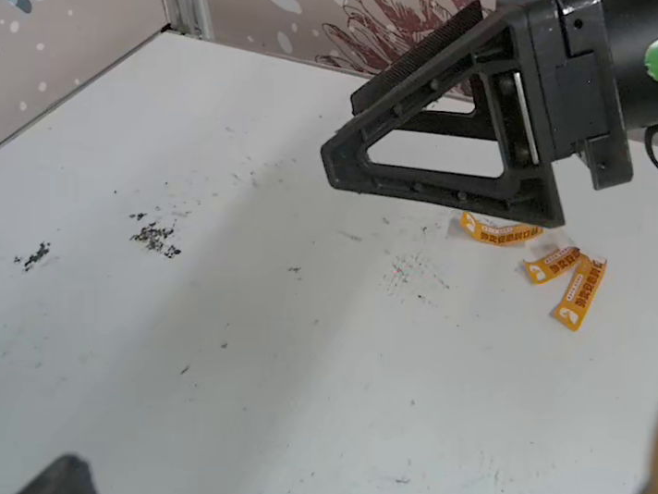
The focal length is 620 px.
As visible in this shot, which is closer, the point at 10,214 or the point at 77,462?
the point at 77,462

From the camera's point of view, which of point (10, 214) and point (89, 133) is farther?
point (89, 133)

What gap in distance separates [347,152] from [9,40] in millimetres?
582

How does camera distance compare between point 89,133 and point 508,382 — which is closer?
point 508,382

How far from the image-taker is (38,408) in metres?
0.453

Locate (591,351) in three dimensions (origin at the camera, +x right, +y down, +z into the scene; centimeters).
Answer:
(18.7, 6.7, 43.9)

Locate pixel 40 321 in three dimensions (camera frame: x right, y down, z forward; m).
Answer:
(-0.206, 0.045, 0.500)

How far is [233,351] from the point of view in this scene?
46.8 centimetres

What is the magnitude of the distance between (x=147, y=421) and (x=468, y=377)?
0.209 m

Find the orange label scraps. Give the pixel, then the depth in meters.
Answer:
(549, 265), 0.488 meters

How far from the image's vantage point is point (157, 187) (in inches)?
23.34

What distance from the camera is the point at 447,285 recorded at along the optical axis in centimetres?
48.8

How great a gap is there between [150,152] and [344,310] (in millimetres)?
270

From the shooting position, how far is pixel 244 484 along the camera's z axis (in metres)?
0.406

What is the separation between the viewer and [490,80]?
7.26 inches

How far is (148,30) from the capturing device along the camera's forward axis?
80.9 centimetres

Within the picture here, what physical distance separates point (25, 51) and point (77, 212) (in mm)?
215

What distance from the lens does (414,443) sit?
1.346 feet
